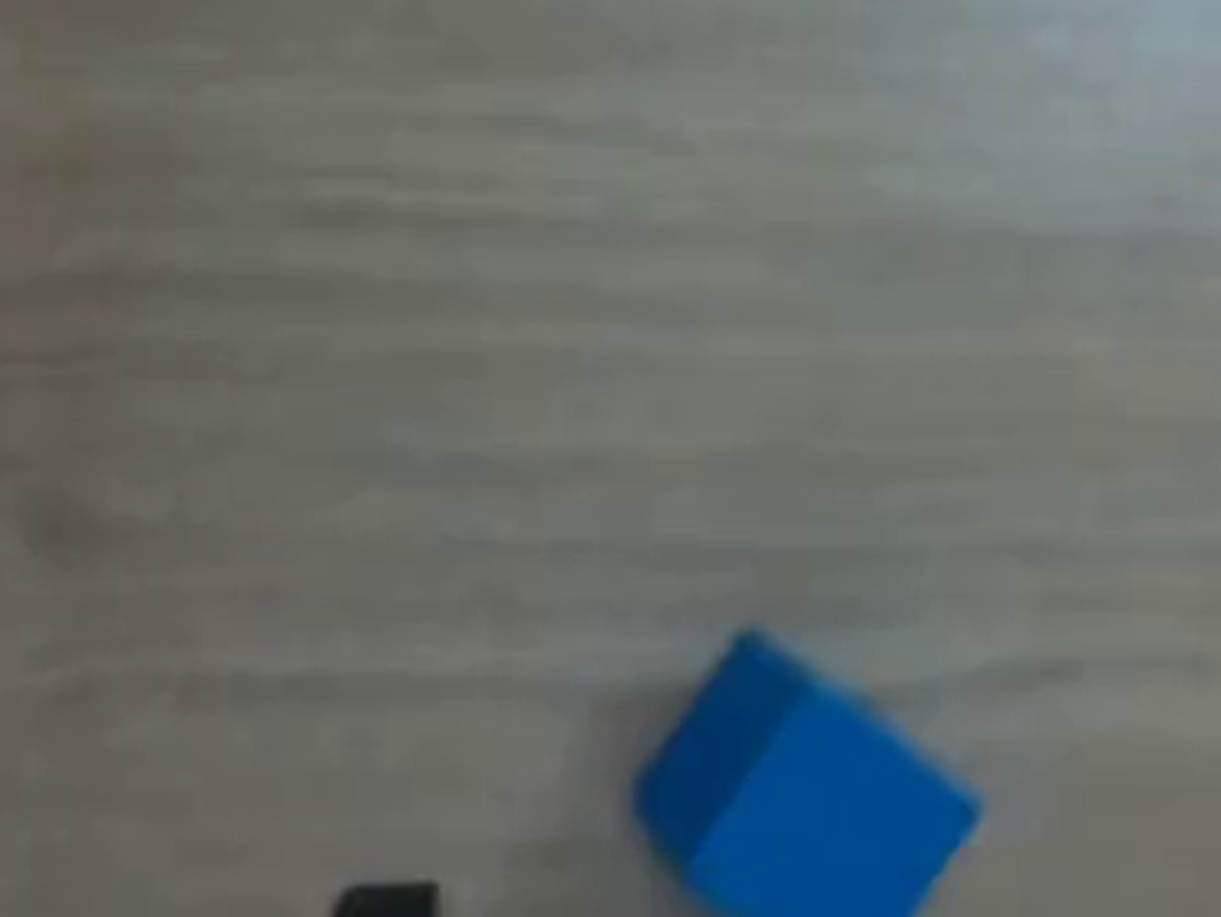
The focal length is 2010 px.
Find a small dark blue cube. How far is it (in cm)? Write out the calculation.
Location: (800, 816)
Edges: (678, 728), (923, 901)
Size in the image = √((923 − 678)² + (901 − 728)²) = 300 px
True size ≈ 3.4 cm
Depth = focal length × true size ÷ size in the image = 2010 × 3.4 ÷ 300 = 22.8 cm
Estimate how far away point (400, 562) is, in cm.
23.4
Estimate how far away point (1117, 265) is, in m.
0.252
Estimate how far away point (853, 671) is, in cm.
24.6
